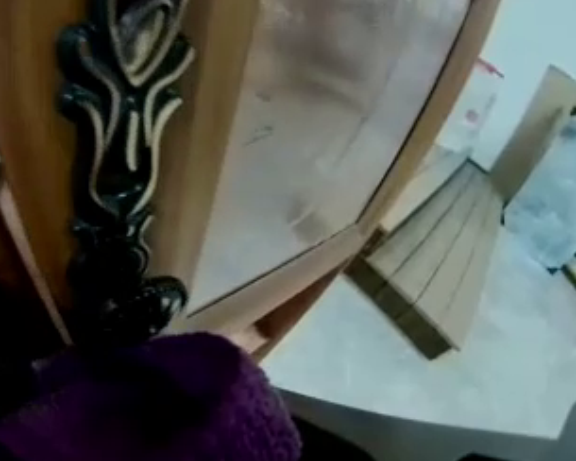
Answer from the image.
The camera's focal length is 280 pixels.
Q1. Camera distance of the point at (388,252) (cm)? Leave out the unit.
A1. 85.8

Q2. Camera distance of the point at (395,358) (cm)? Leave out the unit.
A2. 73.2

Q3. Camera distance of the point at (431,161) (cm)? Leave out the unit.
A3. 134.3

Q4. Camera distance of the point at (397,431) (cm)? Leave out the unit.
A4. 8.0

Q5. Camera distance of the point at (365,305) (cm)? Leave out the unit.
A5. 81.2

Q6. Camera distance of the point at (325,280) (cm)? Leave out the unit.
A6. 36.2

